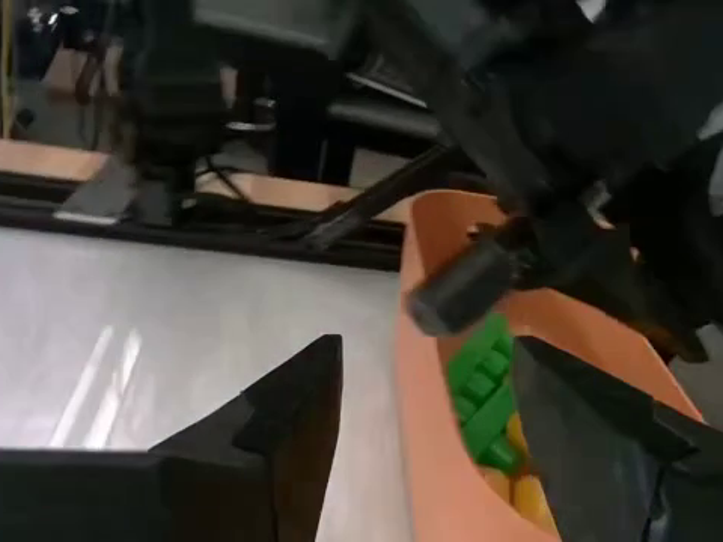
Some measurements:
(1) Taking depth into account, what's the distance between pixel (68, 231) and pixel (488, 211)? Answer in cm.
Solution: about 37.4 centimetres
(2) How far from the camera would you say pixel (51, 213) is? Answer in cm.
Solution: about 44.8 centimetres
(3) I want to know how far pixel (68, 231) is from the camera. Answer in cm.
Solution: about 44.5 centimetres
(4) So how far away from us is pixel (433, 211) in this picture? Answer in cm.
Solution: about 37.5 centimetres
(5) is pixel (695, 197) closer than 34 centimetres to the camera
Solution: yes
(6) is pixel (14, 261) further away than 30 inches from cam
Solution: no
